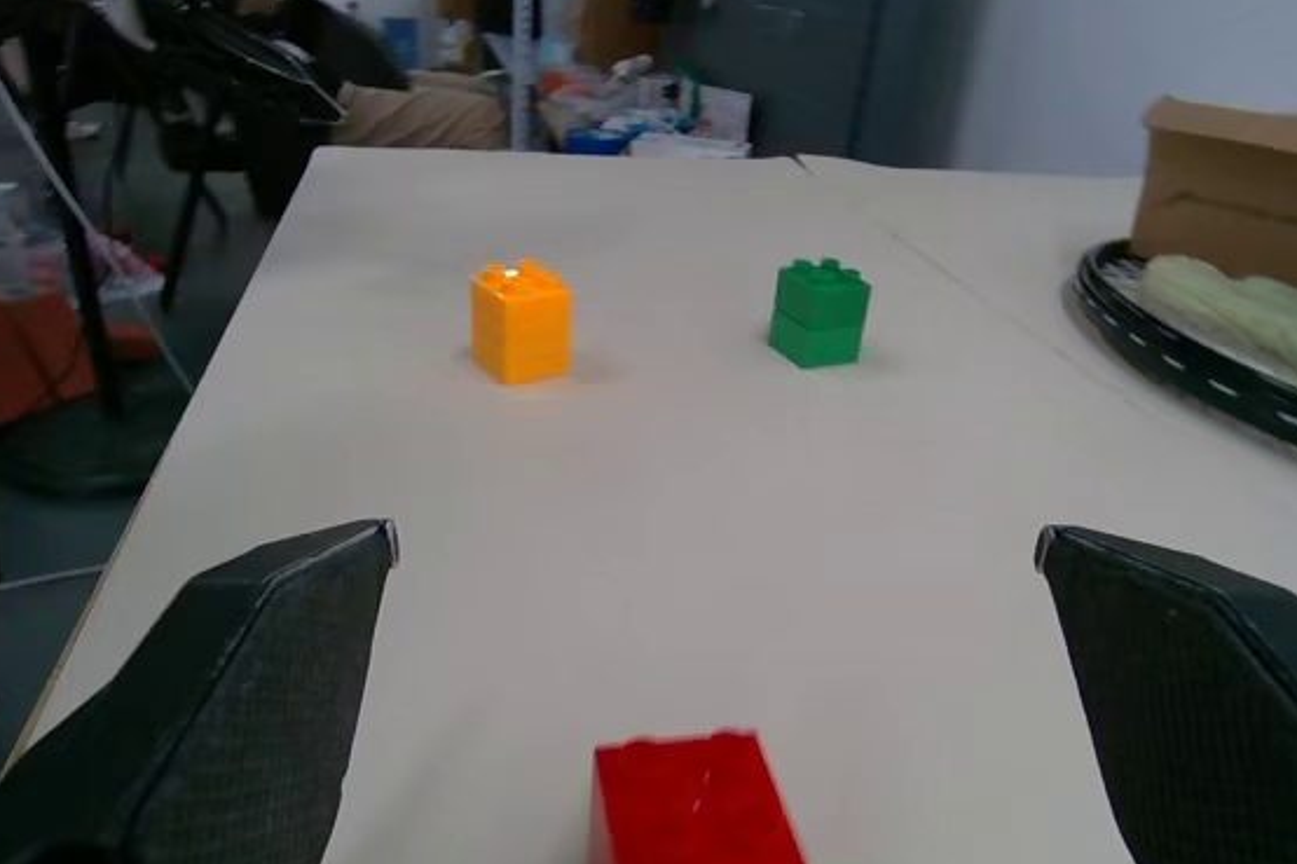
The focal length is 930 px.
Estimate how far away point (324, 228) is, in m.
0.49
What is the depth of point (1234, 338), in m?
0.40
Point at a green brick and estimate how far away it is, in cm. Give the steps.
Position in the image: (827, 296)
Opposite edges: (778, 293), (869, 293)
Size in pixels = 869 - 778 = 91 px
Physical size ≈ 3.9 cm
Distance = focal length · physical size / size in pixels = 930 · 3.9 / 91 = 39.9 cm
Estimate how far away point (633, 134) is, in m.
1.53
